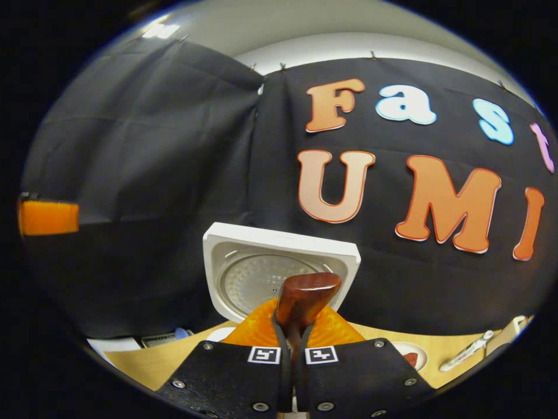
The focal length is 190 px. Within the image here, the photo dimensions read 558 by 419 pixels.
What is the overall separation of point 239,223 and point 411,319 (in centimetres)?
92.6

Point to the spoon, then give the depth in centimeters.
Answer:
[306,297], 8.4 centimeters

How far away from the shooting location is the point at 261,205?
0.896 meters

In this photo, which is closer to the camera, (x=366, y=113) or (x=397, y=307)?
(x=397, y=307)

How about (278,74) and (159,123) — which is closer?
(159,123)

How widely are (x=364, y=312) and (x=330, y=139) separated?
803 millimetres

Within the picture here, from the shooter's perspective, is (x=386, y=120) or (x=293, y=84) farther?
(x=293, y=84)

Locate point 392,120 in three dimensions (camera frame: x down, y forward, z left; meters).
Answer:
(-0.386, 0.531, -0.417)

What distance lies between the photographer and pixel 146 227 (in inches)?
21.66

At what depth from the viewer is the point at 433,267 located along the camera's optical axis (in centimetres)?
45.1

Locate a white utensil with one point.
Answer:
(468, 350)

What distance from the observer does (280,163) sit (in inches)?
33.06

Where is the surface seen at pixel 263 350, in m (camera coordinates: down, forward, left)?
(0.074, 0.063, 0.009)

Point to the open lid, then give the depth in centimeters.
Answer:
(278, 262), 24.9 centimeters

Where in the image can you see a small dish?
[421, 357]

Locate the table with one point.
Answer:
(440, 343)

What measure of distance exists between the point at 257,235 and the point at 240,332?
0.158 meters

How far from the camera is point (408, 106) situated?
48.3 centimetres

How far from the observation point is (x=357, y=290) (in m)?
0.610

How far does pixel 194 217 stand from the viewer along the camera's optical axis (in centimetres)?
71.6

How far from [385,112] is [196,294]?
3.959 feet

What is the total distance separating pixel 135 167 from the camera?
48.4cm
